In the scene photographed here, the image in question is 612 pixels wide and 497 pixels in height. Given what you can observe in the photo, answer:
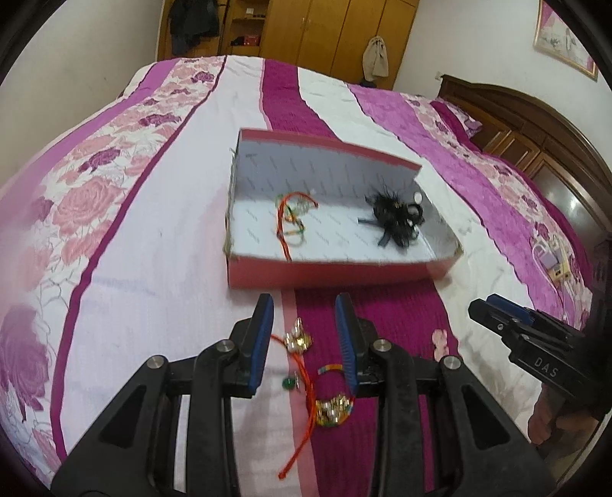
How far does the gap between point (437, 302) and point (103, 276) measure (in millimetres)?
362

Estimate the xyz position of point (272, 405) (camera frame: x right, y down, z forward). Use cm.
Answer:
(-2.1, 11.7, 13.9)

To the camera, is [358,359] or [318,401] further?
[318,401]

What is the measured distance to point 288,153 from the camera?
11.13 inches

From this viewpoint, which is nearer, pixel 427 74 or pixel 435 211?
pixel 435 211

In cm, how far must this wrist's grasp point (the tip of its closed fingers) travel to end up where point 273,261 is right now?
5.7

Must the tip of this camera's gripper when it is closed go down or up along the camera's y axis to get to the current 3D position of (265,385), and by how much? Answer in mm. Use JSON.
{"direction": "down", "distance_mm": 70}

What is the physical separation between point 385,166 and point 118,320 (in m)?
0.369

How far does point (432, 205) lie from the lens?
0.309 metres

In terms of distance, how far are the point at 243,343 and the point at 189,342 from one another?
0.106 metres

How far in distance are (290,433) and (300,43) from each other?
2.765 meters

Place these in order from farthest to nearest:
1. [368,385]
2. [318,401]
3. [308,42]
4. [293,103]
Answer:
1. [308,42]
2. [293,103]
3. [318,401]
4. [368,385]

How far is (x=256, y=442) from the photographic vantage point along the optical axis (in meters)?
0.116

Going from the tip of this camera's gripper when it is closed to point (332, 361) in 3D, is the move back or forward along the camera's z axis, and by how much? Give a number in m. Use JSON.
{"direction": "forward", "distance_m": 0.042}

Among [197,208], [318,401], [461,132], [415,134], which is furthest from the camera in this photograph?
[461,132]

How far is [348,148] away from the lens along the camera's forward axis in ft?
0.944

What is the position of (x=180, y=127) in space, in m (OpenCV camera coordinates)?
(-0.267, -0.255, 0.422)

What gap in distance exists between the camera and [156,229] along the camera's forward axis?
0.725ft

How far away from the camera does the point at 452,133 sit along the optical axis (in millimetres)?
1114

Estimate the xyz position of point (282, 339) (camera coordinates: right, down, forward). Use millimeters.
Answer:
(-16, 77, 178)

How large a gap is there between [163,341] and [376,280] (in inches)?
7.93

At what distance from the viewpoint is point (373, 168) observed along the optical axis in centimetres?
31.6

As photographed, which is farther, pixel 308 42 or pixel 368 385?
pixel 308 42

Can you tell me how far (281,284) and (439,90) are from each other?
7.435 feet

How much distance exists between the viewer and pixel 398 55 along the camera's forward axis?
1.902m

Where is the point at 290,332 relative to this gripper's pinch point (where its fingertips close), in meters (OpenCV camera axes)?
(-0.009, 0.039, 0.054)

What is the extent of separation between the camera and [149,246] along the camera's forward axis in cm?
20.4
